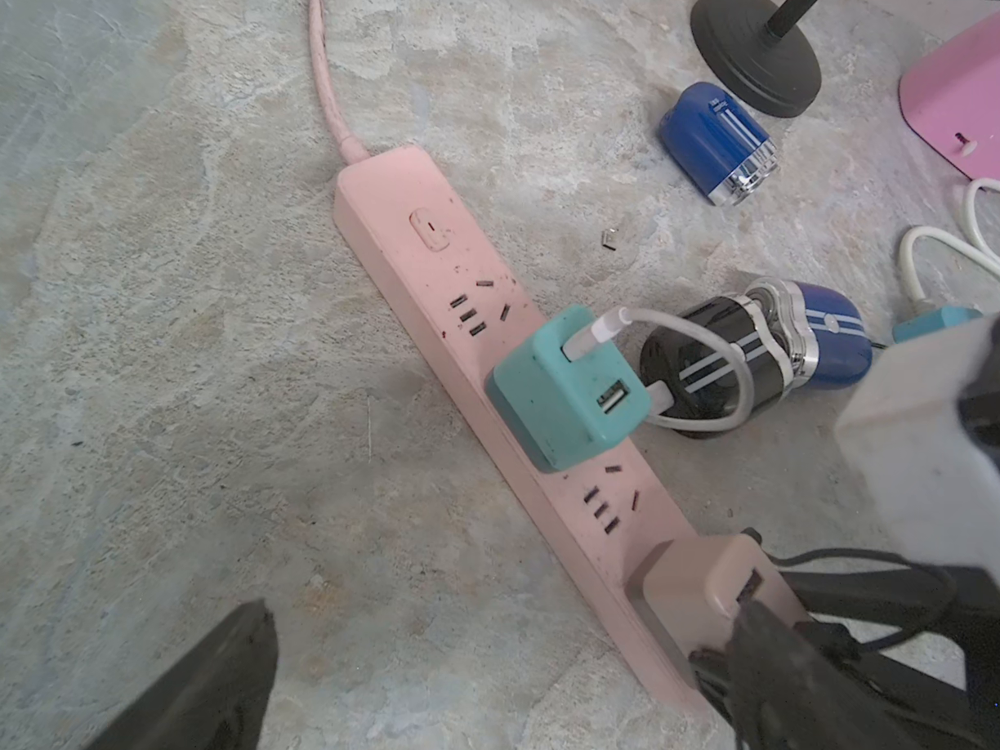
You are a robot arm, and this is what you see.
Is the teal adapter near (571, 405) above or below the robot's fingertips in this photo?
In the photo, the teal adapter near (571, 405) is above the robot's fingertips.
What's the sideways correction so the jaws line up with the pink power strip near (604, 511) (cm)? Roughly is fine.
It's 4 centimeters to the right.
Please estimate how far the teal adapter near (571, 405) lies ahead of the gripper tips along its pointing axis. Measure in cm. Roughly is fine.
I'd say 9 centimeters.
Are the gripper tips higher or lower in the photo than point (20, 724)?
In the photo, the gripper tips appear higher than point (20, 724).
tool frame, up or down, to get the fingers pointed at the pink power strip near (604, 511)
Go down.
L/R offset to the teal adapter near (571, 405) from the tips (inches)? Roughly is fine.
About 1 inch to the right.
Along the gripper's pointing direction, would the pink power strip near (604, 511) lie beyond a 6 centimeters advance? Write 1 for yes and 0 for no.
1
